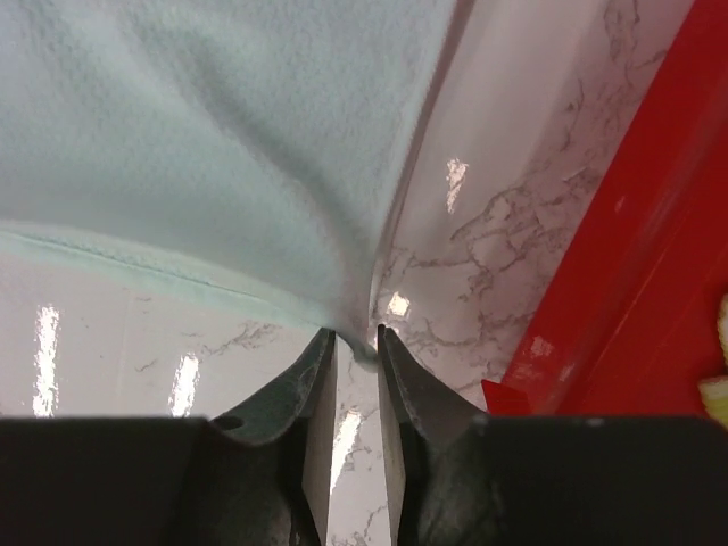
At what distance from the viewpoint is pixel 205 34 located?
0.155 meters

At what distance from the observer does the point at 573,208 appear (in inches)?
6.64

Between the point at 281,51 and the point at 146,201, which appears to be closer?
the point at 281,51

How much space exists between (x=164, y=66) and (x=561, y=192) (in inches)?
6.02

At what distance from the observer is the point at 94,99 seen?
0.545 feet

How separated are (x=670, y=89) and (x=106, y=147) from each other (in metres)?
0.198

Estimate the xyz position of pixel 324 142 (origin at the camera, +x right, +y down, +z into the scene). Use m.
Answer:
(-0.014, -0.049, 0.167)

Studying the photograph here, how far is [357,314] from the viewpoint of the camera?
0.190m

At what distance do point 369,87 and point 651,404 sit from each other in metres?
0.176

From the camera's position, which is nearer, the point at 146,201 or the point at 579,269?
the point at 579,269

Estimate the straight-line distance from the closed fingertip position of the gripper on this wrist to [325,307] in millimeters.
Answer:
43

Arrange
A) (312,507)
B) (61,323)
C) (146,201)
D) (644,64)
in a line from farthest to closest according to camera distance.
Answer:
(61,323) > (146,201) > (644,64) > (312,507)

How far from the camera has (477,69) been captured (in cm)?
15.5

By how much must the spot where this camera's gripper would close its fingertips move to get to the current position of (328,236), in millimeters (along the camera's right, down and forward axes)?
(-12, -36, 29)

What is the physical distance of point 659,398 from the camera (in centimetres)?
18.9

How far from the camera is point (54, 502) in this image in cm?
3.0

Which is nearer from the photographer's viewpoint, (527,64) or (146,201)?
(527,64)

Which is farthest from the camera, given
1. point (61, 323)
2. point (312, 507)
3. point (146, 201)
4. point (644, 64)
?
point (61, 323)

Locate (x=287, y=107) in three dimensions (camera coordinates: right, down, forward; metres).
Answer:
(-0.028, -0.061, 0.163)

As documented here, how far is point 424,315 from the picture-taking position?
190 millimetres

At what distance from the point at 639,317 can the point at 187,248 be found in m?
0.162

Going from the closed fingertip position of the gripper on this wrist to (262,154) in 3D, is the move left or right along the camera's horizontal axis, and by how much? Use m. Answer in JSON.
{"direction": "left", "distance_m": 0.036}

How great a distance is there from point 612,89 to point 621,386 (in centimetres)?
10.5

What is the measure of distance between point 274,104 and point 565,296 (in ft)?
0.416

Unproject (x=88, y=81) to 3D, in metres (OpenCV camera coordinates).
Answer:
(-0.102, -0.072, 0.164)

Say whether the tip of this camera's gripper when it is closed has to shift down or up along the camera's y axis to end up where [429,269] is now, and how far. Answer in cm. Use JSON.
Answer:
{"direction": "up", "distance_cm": 2.3}

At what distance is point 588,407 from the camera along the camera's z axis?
0.109 metres
